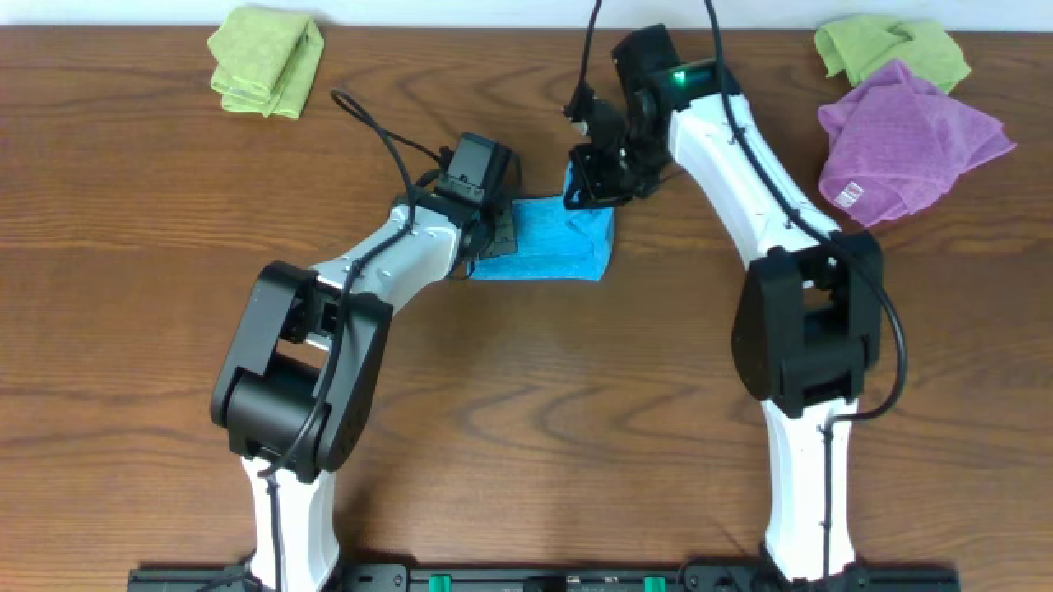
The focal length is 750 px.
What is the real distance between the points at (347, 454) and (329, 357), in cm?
8.7
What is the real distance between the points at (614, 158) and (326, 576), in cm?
49.3
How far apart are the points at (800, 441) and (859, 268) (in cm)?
15.0
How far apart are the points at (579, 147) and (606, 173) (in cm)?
4.0
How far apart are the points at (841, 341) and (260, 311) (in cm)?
41.7
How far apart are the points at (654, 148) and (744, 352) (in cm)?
24.7
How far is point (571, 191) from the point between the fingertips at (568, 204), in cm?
2.4
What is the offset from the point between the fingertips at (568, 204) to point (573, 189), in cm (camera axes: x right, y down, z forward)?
0.4, -1.4, -2.4
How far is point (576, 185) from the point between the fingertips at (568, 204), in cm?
3.7
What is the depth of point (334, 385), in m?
0.497
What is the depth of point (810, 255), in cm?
53.9
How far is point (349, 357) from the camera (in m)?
0.497
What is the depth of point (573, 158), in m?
0.802
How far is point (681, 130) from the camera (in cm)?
63.8
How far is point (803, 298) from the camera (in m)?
0.527
